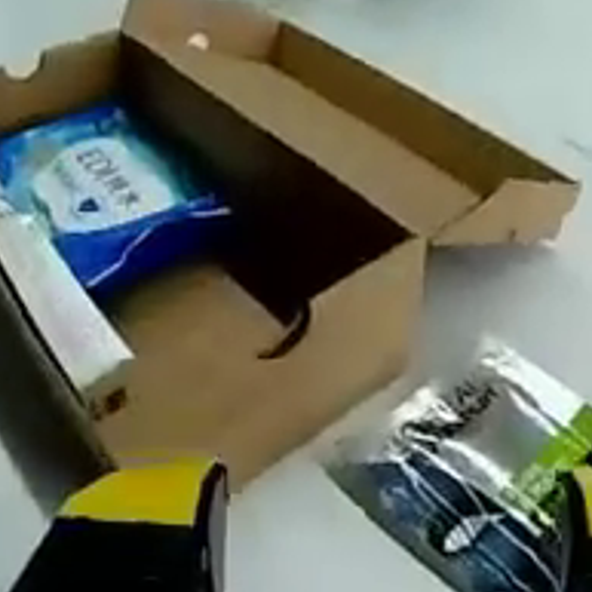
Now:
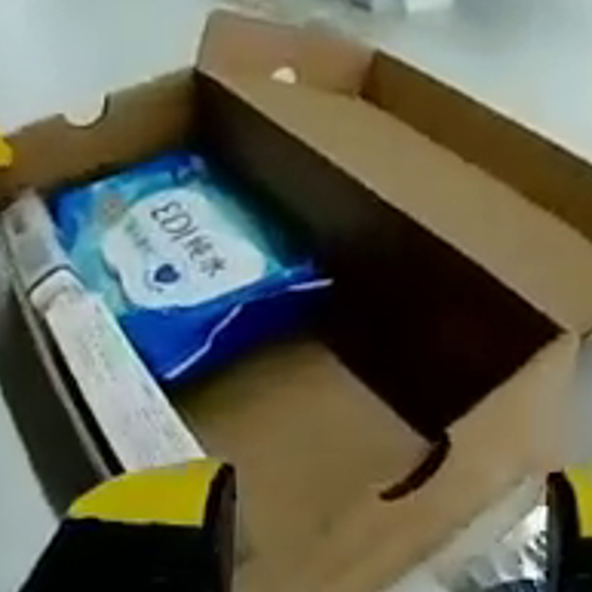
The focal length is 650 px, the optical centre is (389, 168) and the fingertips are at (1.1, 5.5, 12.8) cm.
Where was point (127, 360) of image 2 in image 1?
[56, 262]
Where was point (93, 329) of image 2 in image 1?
[29, 245]
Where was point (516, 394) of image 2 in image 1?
[372, 292]
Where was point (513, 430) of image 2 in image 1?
[375, 328]
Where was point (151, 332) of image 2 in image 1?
[76, 249]
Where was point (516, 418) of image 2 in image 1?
[377, 318]
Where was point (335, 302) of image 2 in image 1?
[232, 229]
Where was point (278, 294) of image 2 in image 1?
[183, 219]
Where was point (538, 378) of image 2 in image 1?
[393, 282]
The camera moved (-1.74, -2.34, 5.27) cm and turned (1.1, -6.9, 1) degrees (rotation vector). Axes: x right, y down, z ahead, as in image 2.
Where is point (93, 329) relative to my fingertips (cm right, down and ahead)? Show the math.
Same point in image 1: (29, 245)
Lens distortion: too large to triangulate
Estimated depth ≈ 24.1 cm
Right of the camera ≈ -12.1 cm
Down from the camera ≈ 6.6 cm
Offset = (right, down, depth) - fingertips = (-12.1, 6.6, 24.1) - (1.1, 5.5, 12.8) = (-13.2, 1.1, 11.3) cm
Would closing now pinch that exact spot? no
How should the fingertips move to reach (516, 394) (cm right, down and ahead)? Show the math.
Same point in image 1: (372, 292)
Lens distortion: too large to triangulate
Estimated depth ≈ 19.8 cm
Right of the camera ≈ 4.1 cm
Down from the camera ≈ 7.3 cm
Offset = (right, down, depth) - fingertips = (4.1, 7.3, 19.8) - (1.1, 5.5, 12.8) = (3.0, 1.8, 7.0) cm
Would closing now pinch that exact spot? no
